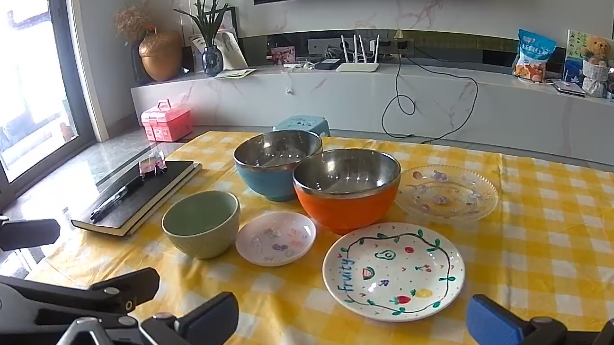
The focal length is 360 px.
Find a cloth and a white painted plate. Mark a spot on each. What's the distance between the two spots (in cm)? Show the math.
Cloth: at (578, 246), depth ≈ 38.2 cm
White painted plate: at (395, 272), depth ≈ 36.5 cm
Gap across the image ≈ 24.1 cm
Depth gap = 38.2 − 36.5 = 1.7 cm
Total distance = √(gap across the image² + depth gap²) = √(24.1² + 1.7²) = 24.2 cm
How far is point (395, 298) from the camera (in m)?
0.34
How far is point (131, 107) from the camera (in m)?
2.22
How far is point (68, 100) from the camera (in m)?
1.84
